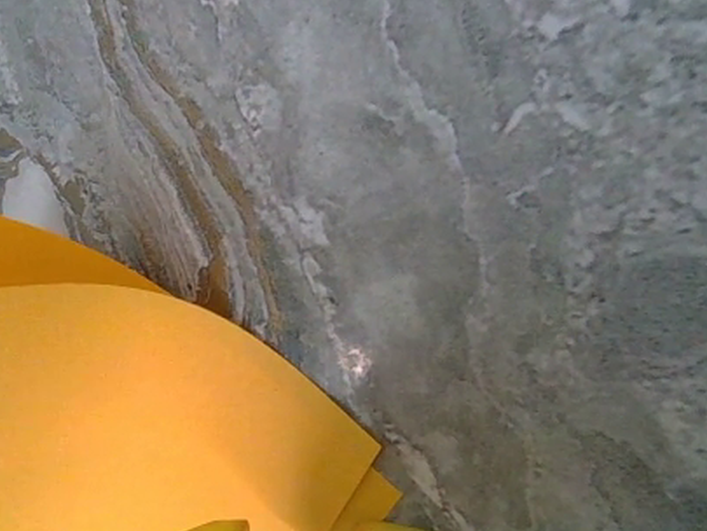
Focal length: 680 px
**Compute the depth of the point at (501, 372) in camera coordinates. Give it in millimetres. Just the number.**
75

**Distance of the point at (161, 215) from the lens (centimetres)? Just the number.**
9.7

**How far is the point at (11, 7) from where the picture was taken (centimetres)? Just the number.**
10.3

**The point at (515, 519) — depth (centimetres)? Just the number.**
7.9

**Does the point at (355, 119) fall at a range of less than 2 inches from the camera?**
No.

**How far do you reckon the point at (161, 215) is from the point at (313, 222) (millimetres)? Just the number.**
27

